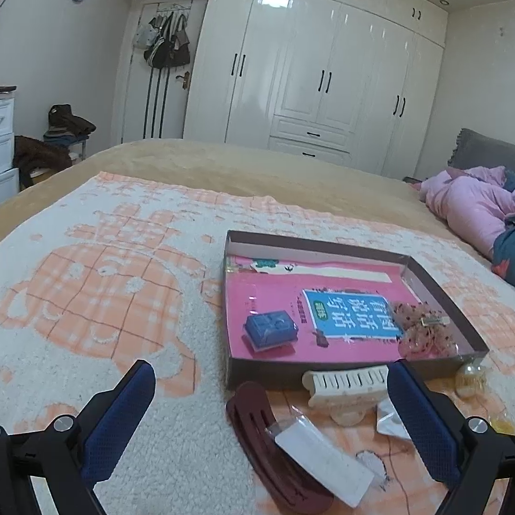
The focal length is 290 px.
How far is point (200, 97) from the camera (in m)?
2.153
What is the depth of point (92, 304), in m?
0.260
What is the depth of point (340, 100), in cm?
225.5
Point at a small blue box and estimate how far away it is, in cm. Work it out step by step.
Pixel: (268, 330)
Endpoints: (247, 335), (294, 322)
Size in the image = √((294 − 247)² + (335 − 322)²) = 49 px
True size ≈ 4.5 cm
Depth = focal length × true size ÷ size in the image = 290 × 4.5 ÷ 49 = 26.6 cm
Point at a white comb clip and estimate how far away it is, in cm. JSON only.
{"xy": [346, 393], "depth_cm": 19.9}
